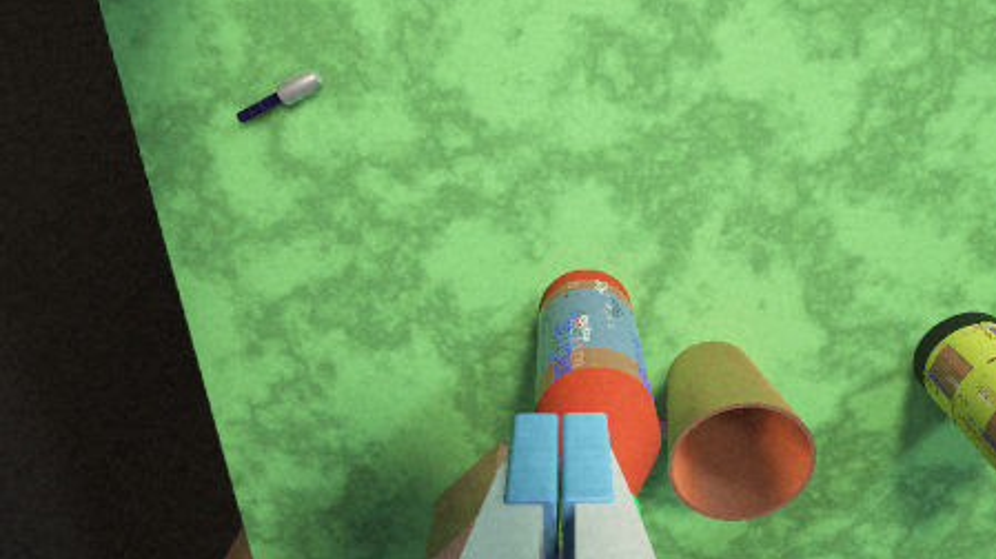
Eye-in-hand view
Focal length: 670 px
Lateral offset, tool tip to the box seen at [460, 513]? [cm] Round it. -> 7 left
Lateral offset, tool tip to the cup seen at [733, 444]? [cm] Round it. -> 11 right
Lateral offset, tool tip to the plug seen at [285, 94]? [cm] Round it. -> 15 left
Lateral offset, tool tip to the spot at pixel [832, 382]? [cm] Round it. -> 18 right
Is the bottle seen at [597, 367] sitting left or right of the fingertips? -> right
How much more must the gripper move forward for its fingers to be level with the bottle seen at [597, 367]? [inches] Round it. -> 7
